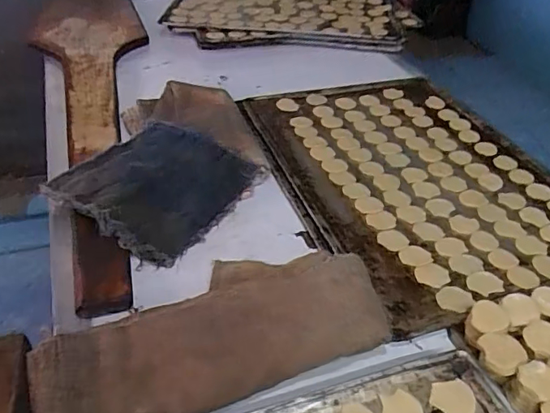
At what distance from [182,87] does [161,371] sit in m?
0.448

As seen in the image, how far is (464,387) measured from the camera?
1.216 ft

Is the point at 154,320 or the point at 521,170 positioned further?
the point at 521,170

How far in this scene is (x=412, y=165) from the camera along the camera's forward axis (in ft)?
2.124

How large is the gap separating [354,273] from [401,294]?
0.059 m

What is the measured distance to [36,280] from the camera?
58.66 inches

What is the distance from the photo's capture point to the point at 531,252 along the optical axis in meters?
0.526

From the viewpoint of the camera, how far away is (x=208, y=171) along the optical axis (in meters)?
0.593

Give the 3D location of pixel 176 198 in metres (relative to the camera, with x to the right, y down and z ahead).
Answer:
(-0.106, -0.009, 0.554)

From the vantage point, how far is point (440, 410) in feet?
1.177

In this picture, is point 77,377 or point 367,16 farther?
point 367,16

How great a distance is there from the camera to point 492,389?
36.9cm

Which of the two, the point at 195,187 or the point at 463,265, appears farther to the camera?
the point at 195,187

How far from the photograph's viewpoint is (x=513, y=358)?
0.393 m

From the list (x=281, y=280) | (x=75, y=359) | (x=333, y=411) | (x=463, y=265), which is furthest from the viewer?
(x=463, y=265)

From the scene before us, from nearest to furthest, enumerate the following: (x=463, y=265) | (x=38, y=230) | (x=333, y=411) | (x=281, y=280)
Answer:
(x=333, y=411)
(x=281, y=280)
(x=463, y=265)
(x=38, y=230)

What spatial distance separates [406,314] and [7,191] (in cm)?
123.9

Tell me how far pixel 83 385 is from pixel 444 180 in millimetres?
461

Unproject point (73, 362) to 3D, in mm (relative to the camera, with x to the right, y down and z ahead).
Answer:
(-150, 116, 395)

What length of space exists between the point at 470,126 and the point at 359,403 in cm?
50.5

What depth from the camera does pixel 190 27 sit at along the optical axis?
3.018 ft

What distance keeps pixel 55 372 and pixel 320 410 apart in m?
0.197

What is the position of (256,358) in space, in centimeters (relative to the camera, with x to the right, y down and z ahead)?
(-1.4, 11.9, 40.5)
